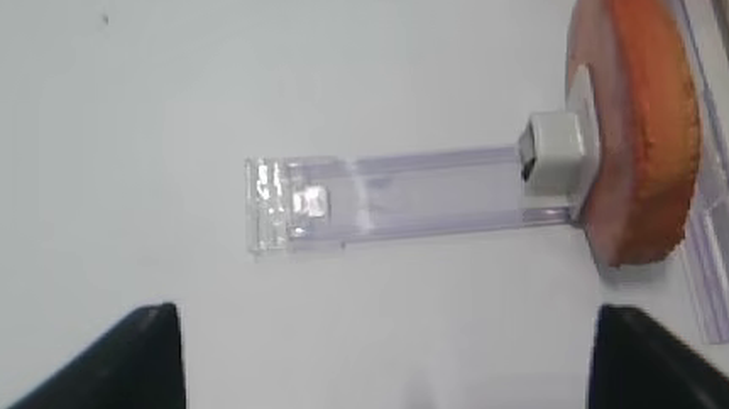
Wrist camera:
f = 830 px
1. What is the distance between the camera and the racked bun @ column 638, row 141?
approx. 23.4 cm
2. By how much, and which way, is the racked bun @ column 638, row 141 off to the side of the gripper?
right 7.3 cm
